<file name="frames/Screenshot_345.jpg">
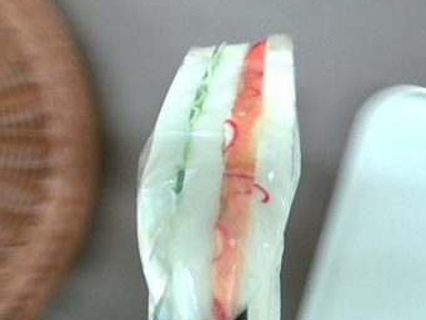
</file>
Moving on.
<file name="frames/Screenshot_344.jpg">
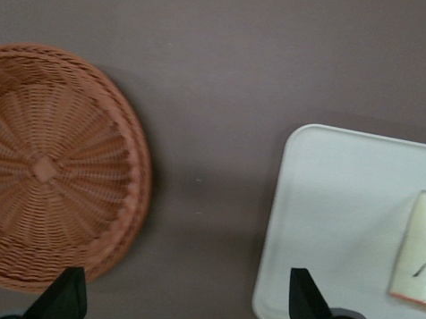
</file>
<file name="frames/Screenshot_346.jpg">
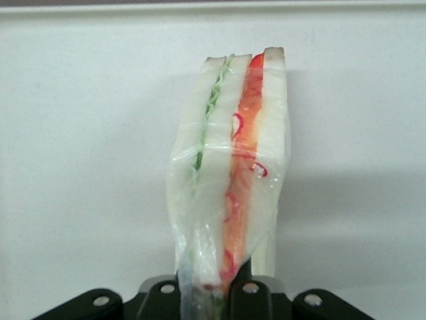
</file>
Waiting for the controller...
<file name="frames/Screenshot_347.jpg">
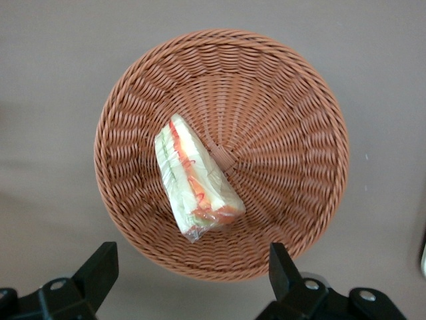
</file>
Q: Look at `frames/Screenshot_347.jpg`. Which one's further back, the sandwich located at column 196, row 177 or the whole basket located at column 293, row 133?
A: The whole basket.
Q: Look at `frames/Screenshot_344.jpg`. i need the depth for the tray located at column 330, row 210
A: 43.0 cm.
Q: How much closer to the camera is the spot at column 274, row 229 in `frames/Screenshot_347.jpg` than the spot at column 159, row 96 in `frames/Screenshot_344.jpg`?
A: 9.3 cm.
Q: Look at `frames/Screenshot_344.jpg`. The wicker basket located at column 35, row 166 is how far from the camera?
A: 44.0 cm.
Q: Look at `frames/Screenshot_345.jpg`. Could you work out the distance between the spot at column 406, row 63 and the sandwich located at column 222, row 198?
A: 21.3 cm.
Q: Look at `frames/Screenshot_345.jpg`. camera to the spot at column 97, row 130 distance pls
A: 32.2 cm.
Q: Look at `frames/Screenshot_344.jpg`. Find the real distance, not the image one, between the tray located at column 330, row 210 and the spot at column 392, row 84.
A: 16.8 cm.
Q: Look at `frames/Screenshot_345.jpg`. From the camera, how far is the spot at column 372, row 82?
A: 30.9 cm.
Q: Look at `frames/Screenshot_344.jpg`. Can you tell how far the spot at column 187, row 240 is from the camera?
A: 45.1 cm.
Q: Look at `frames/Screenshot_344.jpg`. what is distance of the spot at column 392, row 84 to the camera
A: 41.0 cm.
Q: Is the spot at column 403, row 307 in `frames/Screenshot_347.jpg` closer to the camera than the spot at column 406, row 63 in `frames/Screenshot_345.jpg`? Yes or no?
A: No.
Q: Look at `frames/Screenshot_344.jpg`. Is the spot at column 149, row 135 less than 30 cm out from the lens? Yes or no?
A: No.
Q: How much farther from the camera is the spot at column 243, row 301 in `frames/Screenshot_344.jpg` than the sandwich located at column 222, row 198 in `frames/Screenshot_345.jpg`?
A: 30.7 cm.
